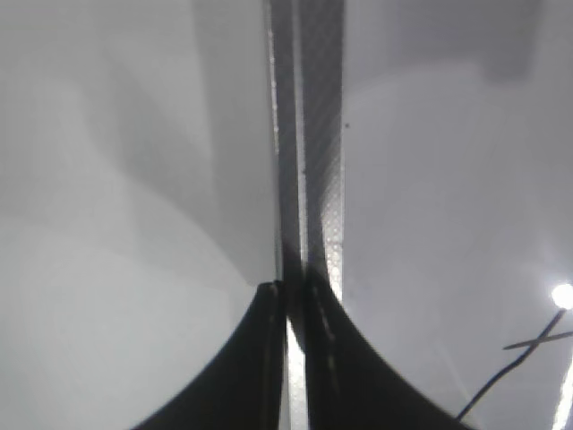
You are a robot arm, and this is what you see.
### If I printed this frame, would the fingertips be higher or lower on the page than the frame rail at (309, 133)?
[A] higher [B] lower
B

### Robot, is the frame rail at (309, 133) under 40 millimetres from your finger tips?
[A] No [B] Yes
A

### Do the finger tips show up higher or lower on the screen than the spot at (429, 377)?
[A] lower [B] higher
B

